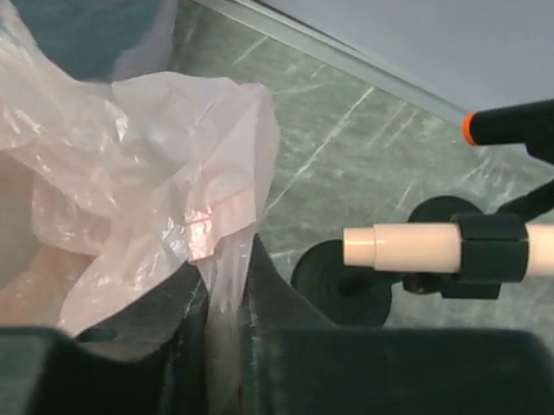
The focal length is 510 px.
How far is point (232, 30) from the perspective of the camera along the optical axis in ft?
2.055

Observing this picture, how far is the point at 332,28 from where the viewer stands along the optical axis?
63.7cm

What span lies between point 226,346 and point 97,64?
415 millimetres

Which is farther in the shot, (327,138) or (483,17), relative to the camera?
(327,138)

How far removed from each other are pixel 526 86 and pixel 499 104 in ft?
0.154

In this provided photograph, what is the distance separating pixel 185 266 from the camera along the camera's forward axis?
112 mm

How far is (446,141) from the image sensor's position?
0.641 meters

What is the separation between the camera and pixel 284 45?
63.6cm

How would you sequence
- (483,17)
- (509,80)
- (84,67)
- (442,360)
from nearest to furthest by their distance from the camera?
(442,360) < (84,67) < (483,17) < (509,80)

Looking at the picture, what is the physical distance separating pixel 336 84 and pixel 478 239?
36.1cm

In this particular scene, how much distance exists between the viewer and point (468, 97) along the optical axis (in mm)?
646

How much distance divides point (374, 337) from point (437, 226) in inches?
12.64

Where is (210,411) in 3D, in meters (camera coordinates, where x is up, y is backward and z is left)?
(-0.043, -0.109, 0.014)

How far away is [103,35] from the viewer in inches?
17.22

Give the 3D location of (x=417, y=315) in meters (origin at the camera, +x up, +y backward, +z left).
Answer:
(-0.117, -0.564, -0.151)

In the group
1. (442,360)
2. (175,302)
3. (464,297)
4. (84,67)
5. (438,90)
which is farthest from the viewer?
(438,90)

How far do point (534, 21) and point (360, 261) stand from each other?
34.6 centimetres

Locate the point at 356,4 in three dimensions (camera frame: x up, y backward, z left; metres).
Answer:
(0.238, -0.583, -0.093)

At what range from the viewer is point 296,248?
558 millimetres

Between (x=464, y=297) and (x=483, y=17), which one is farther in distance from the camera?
(x=483, y=17)

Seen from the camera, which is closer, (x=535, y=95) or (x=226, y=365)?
(x=226, y=365)

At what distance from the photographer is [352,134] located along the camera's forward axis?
0.616 m

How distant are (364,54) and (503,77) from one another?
0.554 ft
